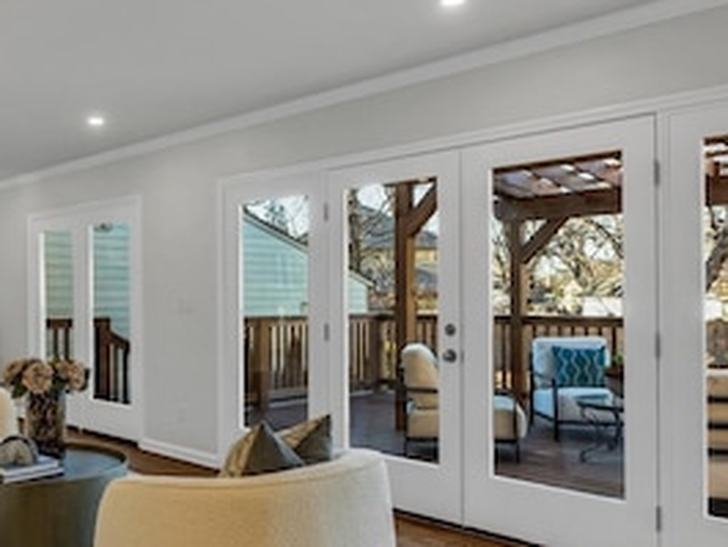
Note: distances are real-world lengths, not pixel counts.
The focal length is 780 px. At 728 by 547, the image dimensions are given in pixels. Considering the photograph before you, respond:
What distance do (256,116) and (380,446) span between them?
2224mm

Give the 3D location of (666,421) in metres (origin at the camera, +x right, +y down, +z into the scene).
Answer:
(1.21, 0.64, 3.61)

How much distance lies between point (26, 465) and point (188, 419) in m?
2.44

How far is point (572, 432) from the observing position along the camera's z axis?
13.1 ft

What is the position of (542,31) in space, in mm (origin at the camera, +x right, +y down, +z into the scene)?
(760, -1093, 3915)

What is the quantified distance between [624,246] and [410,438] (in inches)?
58.4

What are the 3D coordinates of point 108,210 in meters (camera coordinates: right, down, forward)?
(-2.08, -0.51, 6.05)

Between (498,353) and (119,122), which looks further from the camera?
(119,122)

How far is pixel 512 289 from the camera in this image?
4.06 metres

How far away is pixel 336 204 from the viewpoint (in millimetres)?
4663

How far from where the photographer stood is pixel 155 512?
2.20 metres

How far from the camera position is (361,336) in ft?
15.0

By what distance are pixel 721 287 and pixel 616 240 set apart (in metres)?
0.45

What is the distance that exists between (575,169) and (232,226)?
2.21 meters

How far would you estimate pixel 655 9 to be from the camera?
3681mm

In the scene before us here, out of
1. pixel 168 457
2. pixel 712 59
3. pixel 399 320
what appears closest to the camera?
pixel 712 59

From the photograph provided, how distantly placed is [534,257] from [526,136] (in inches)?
22.6

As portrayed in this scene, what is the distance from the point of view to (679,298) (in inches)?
142

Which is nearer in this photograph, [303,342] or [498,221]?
[498,221]

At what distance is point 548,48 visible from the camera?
396cm

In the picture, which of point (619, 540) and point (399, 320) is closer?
point (619, 540)

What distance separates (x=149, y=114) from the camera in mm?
4978

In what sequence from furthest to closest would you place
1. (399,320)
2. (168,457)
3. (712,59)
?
1. (168,457)
2. (399,320)
3. (712,59)
